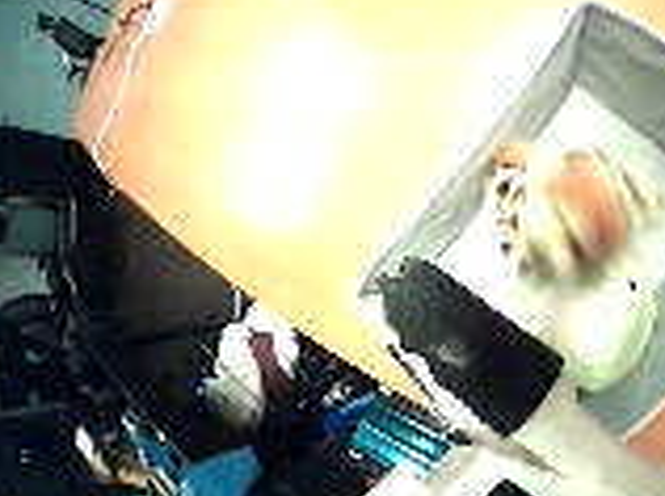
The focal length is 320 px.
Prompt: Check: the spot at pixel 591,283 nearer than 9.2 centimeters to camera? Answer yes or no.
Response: no

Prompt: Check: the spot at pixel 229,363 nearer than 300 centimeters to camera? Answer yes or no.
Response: yes

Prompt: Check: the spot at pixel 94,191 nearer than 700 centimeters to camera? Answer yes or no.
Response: yes

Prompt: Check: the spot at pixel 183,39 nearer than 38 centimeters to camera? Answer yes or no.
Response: no

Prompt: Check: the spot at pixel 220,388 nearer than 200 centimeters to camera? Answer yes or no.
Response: yes

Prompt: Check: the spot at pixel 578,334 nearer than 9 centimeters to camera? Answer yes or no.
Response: no

